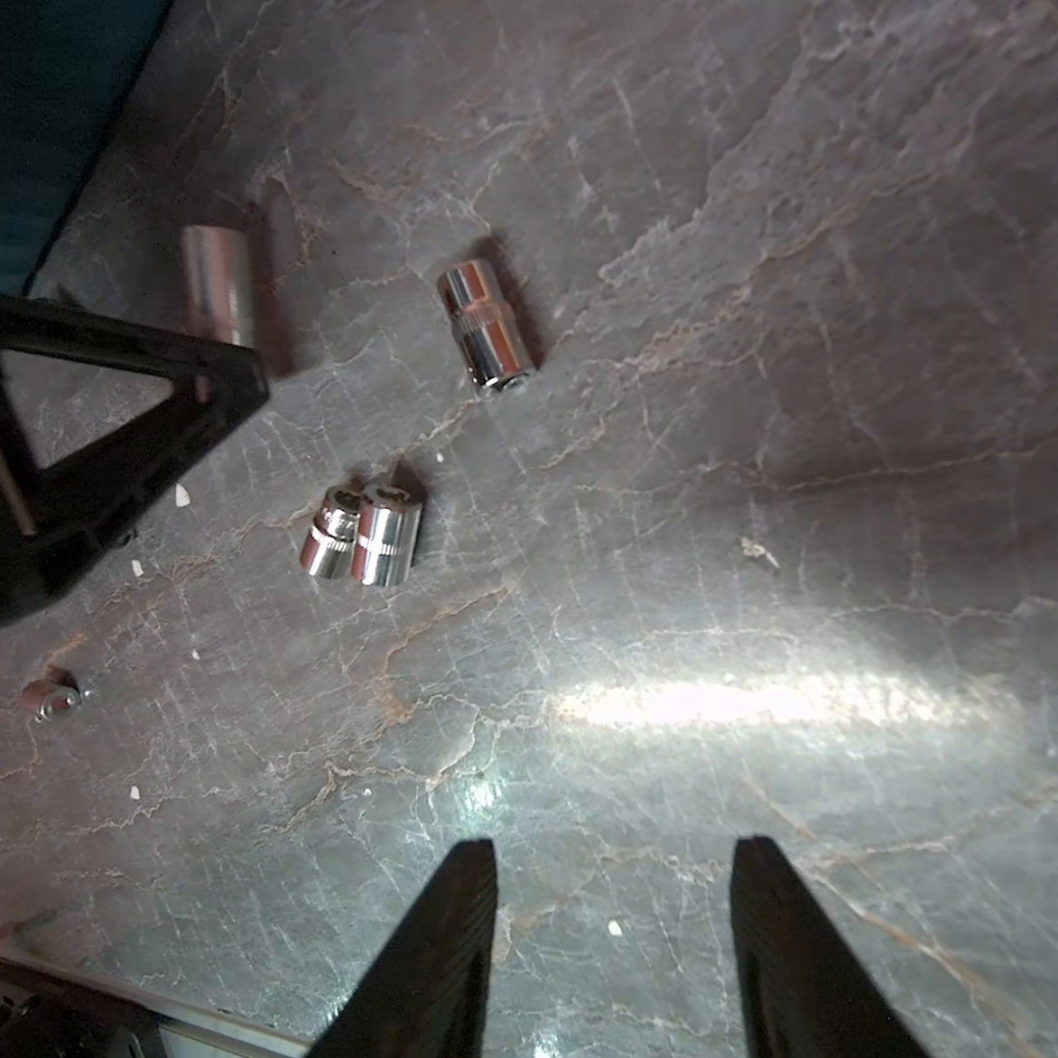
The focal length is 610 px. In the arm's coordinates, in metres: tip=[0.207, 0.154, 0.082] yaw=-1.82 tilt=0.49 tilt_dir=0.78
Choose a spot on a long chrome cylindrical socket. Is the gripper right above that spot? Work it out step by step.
Long chrome cylindrical socket: pixel (492, 348)
Spot straight below the gripper: (727, 675)
Offset right in the image ≈ -0.064 m
Offset up in the image ≈ 0.080 m
Image right, in the arm's axes = (cos(yaw), sin(yaw)) = (cos(-1.82), sin(-1.82)) = (-0.247, -0.969)
Image up, in the arm's axes = (-sin(yaw), cos(yaw)) = (0.969, -0.247)
Move = offset right × image right + offset up × image up = -0.064 × (-0.247, -0.969) + 0.080 × (0.969, -0.247) = (0.093, 0.042) m
Target = tip + move = (0.207, 0.154) + (0.093, 0.042) = (0.300, 0.196) m
Distance to move = √(0.093² + 0.042²) = 0.102 m
Lined up (within 0.02 m)? 0.102 ≥ 0.02, so no
